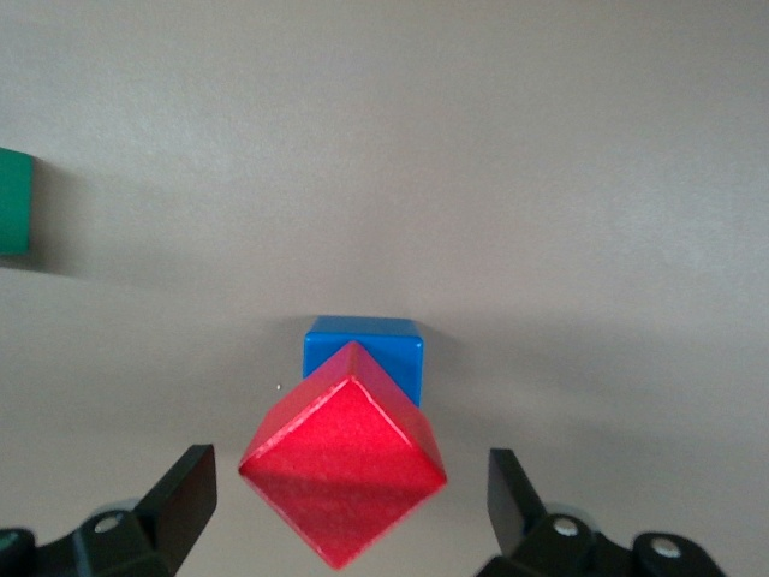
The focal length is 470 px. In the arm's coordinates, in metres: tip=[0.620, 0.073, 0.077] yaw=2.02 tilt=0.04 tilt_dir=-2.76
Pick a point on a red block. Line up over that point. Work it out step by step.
Red block: at (345, 467)
Where the gripper would land: (356, 459)
Offset right in the picture: about -0.003 m
Offset up in the picture: about 0.004 m
Picture right, in the arm's axes = (cos(yaw), sin(yaw)) = (cos(2.02), sin(2.02)) = (-0.434, 0.901)
Picture up, in the arm's axes = (-sin(yaw), cos(yaw)) = (-0.901, -0.434)
Move = offset right * picture right + offset up * picture up = -0.003 * (-0.434, 0.901) + 0.004 * (-0.901, -0.434) = (-0.002, -0.004) m
New position = tip + move = (0.620, 0.073) + (-0.002, -0.004) = (0.618, 0.069) m
Distance to move = sqrt((-0.002)^2 + (-0.004)^2) = 0.004 m
Already lined up (within 0.02 m)? 0.004 < 0.02, so yes
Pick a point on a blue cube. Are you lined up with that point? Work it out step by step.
Blue cube: at (363, 346)
Where the gripper would land: (356, 459)
Offset right in the picture: about 0.002 m
Offset up in the picture: about 0.034 m
Picture right, in the arm's axes = (cos(yaw), sin(yaw)) = (cos(2.02), sin(2.02)) = (-0.434, 0.901)
Picture up, in the arm's axes = (-sin(yaw), cos(yaw)) = (-0.901, -0.434)
Move = offset right * picture right + offset up * picture up = 0.002 * (-0.434, 0.901) + 0.034 * (-0.901, -0.434) = (-0.032, -0.013) m
New position = tip + move = (0.620, 0.073) + (-0.032, -0.013) = (0.588, 0.060) m
Distance to move = sqrt((-0.032)^2 + (-0.013)^2) = 0.035 m
Lined up (within 0.02 m)? 0.035 >= 0.02, so no
